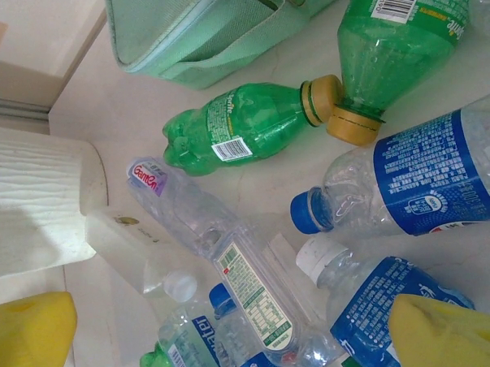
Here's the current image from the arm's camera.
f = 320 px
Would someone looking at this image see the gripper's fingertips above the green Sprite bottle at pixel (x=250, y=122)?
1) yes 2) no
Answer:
2)
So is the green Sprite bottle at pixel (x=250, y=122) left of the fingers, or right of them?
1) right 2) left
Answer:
1)
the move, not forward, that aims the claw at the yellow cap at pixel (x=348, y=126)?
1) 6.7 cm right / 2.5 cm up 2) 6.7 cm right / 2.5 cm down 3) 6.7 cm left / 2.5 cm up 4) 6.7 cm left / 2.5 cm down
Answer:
1)
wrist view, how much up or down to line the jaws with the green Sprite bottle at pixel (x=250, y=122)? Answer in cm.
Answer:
1.6 cm up
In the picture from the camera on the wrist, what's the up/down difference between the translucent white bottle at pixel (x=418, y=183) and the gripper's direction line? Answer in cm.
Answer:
1.1 cm up
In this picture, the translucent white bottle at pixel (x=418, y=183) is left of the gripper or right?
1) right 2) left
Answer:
1)
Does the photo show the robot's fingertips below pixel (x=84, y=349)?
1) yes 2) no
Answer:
2)
